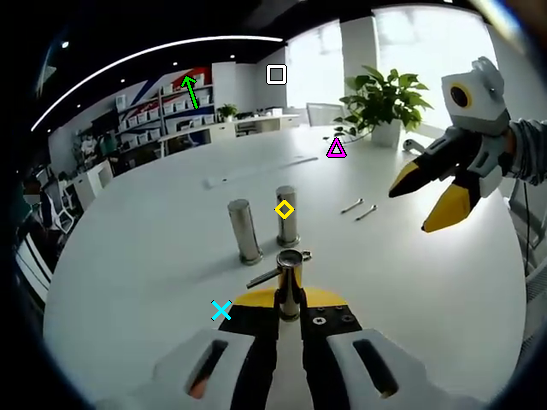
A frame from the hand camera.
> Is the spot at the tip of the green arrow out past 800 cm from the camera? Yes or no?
no
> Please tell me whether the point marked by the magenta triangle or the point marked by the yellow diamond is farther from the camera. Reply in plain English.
Between the point marked by the magenta triangle and the point marked by the yellow diamond, the object deeper in the scene is the point marked by the magenta triangle.
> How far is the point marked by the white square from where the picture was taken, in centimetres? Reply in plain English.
The range from the camera to the point marked by the white square is 367.9 cm.
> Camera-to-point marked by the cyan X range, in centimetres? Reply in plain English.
The point marked by the cyan X appears at a camera distance of 13.1 cm.
